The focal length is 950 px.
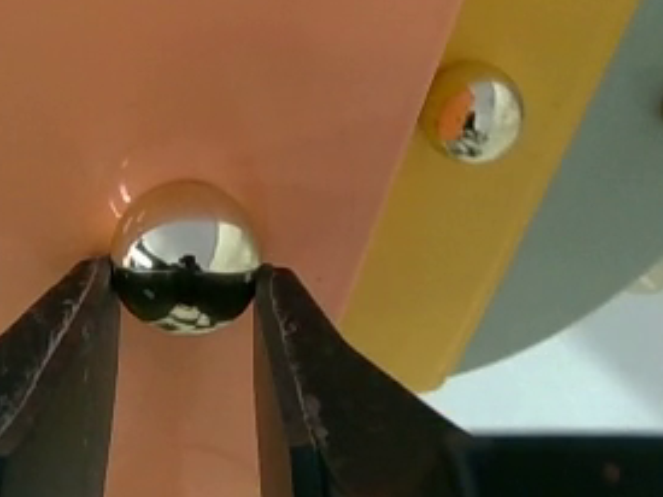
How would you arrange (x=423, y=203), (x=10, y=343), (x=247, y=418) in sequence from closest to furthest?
(x=10, y=343) → (x=247, y=418) → (x=423, y=203)

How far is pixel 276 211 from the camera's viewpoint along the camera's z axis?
0.540 ft

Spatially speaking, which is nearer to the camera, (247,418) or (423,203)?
(247,418)

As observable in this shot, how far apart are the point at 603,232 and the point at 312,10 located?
0.547ft

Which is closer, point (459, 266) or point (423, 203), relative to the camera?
point (423, 203)

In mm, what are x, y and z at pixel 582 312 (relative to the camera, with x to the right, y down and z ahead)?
(79, 20, 315)

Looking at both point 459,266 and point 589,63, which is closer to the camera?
point 589,63

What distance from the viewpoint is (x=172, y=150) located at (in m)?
0.15

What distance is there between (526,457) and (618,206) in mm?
256

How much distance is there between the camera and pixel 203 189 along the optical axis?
153mm

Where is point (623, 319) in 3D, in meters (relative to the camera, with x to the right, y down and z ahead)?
(0.106, 0.025, 0.362)

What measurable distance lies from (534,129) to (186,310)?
0.12m

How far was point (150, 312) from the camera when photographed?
0.492 feet

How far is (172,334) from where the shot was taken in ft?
0.54

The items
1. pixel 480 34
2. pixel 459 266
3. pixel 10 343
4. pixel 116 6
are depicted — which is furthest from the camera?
pixel 459 266

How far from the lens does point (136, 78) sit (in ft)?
0.46

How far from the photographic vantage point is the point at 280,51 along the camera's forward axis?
146 millimetres

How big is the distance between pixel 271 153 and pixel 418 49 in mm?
29

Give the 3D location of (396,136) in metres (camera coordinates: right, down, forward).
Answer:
(0.011, -0.020, 0.164)

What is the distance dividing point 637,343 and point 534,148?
0.469ft

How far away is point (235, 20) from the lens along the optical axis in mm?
140

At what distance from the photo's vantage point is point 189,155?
0.498 feet

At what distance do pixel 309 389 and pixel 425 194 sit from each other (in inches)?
5.82
